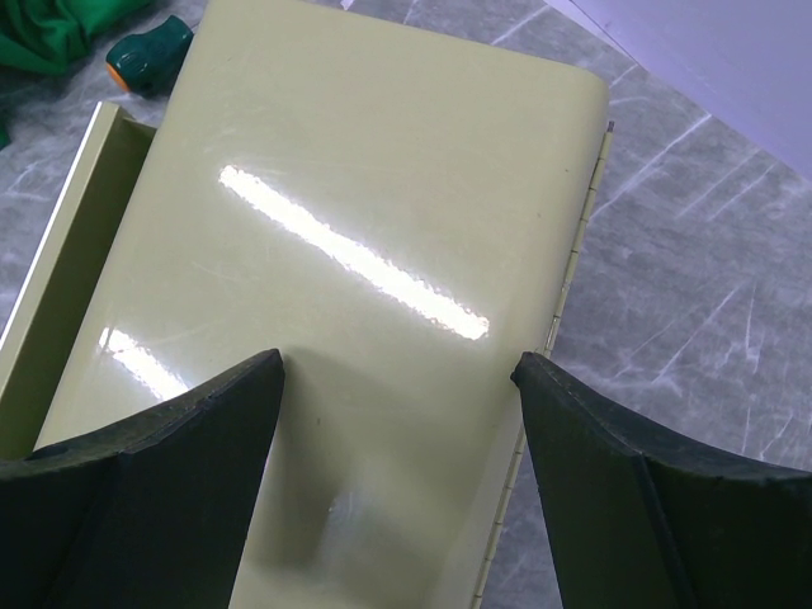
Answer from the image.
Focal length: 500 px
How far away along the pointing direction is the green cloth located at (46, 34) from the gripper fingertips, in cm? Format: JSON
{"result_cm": 26.1}
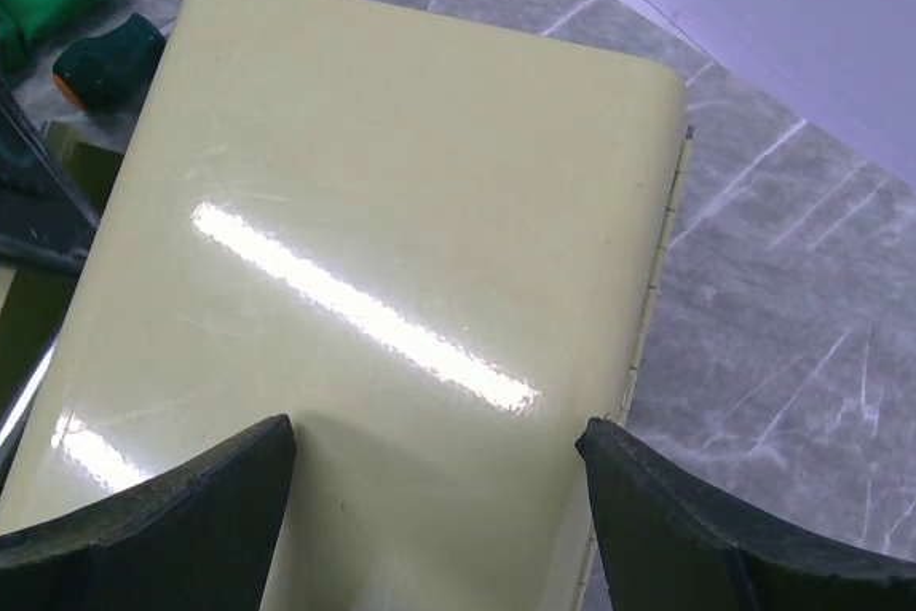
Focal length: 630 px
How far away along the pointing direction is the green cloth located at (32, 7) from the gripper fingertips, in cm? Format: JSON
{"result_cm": 27.8}
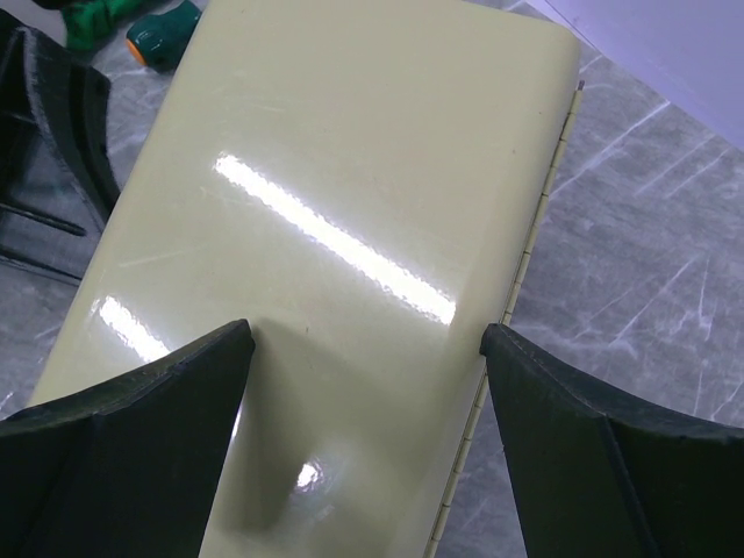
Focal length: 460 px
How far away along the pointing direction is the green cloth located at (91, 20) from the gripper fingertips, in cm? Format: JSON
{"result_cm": 28.8}
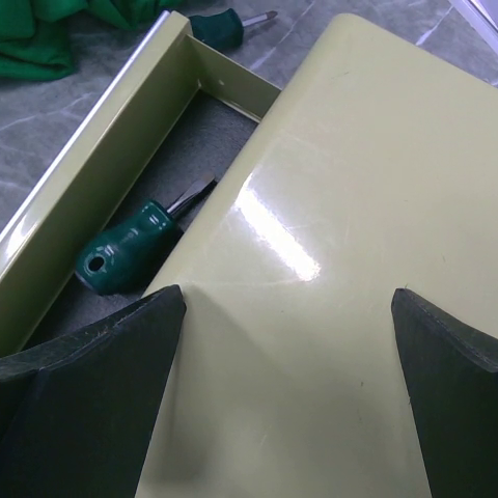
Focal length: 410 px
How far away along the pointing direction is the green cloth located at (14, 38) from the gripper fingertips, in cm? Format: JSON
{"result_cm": 24.2}
